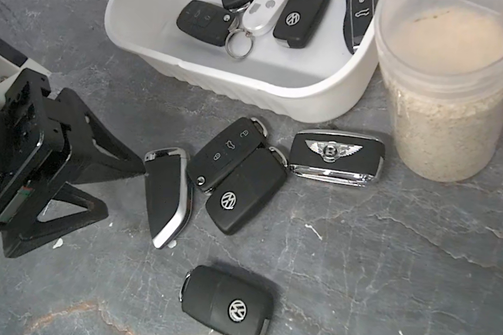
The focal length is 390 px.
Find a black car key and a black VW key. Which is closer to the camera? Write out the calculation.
Black car key: at (223, 301), depth ~ 26.1 cm
Black VW key: at (239, 139), depth ~ 30.9 cm
Depths: 26.1 < 30.9
Closer to the camera: black car key
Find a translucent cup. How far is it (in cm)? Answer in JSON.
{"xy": [458, 7], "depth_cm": 17.0}
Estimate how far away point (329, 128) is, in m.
0.304
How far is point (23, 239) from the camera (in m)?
0.243
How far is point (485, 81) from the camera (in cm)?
15.5
